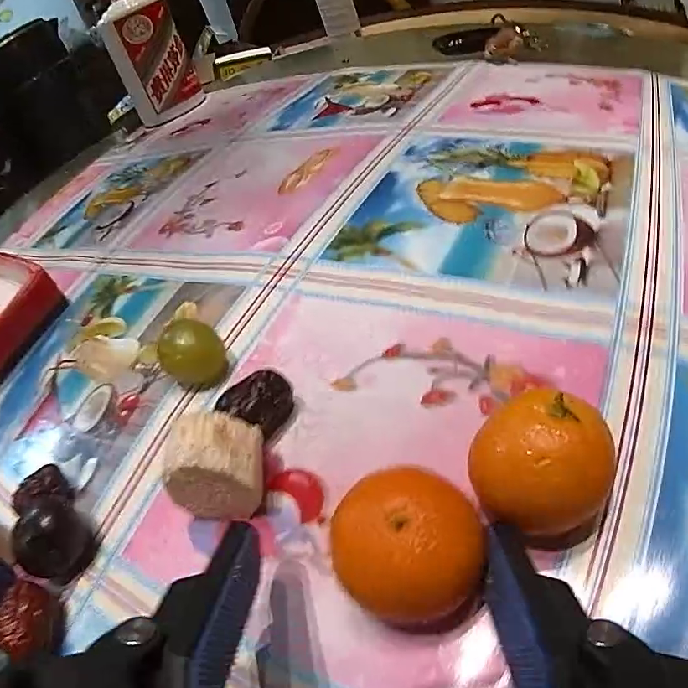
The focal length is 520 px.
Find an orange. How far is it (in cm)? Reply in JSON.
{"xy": [407, 539], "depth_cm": 10.2}
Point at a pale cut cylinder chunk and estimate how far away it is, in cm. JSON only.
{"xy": [212, 452], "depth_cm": 13.3}
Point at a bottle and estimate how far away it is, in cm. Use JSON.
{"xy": [152, 59], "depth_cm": 40.4}
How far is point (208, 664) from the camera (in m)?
0.078
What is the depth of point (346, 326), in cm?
18.9
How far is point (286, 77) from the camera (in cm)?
44.8
